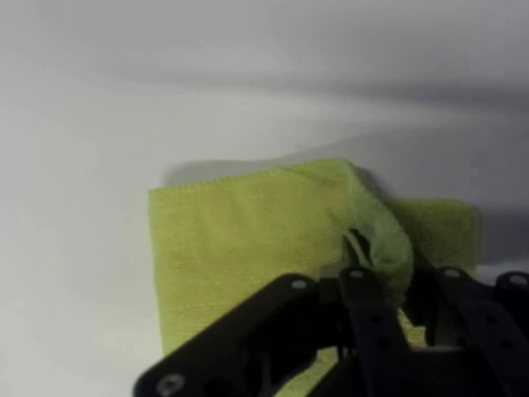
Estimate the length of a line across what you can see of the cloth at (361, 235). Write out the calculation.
True size ≈ 14.3 cm
Endpoints: (154, 272), (479, 215)
Apparent size = sqrt((479 - 154)^2 + (272 - 215)^2) = 330 px
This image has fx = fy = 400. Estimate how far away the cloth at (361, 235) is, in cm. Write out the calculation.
Depth = focal length * true size / apparent size = 400 * 14.3 / 330 = 17.3 cm
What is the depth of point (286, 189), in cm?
17.5
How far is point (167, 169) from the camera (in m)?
0.19
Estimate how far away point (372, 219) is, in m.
0.16
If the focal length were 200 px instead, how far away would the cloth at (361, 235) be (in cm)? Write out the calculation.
Depth = focal length * true size / apparent size = 200 * 14.3 / 330 = 8.7 cm
